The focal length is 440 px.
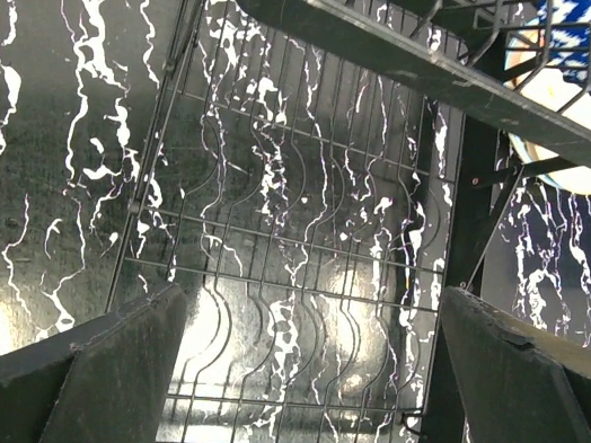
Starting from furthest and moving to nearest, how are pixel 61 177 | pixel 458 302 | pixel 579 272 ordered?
pixel 579 272 > pixel 61 177 > pixel 458 302

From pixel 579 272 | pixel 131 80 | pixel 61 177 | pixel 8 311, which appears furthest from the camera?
pixel 579 272

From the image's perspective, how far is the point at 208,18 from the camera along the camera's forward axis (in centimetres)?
37.1

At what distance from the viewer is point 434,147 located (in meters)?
0.45

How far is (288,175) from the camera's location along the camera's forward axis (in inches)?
15.04

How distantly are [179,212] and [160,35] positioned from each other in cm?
14.0

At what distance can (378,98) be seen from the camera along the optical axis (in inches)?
16.75

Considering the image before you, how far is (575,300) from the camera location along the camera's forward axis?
1.651ft

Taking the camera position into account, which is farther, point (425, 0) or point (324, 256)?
point (425, 0)

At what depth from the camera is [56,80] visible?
12.74 inches

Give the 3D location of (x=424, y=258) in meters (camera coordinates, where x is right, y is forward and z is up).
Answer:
(0.128, 0.426, -0.037)

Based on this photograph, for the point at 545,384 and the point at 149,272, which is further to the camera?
the point at 149,272

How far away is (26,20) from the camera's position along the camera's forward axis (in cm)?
32.1

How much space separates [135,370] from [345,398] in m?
0.31

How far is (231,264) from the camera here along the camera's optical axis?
1.167 feet

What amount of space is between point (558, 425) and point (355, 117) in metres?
0.36

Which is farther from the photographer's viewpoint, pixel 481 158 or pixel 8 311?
pixel 481 158

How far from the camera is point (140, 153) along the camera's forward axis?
339 millimetres

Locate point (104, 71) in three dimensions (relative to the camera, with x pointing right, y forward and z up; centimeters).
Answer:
(-14.1, 33.6, 11.0)

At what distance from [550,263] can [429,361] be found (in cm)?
20.5

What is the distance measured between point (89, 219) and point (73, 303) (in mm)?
60

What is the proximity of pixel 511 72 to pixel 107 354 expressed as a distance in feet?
1.36

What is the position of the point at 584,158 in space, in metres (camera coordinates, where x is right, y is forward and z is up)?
(0.118, 0.172, 0.026)
